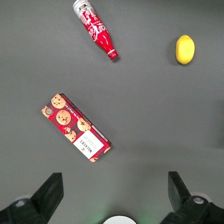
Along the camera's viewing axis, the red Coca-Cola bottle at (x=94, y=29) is 488 mm out.
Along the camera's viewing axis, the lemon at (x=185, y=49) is 503 mm out.
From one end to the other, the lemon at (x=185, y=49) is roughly 82 mm.
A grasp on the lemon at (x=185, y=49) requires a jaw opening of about 53 mm.
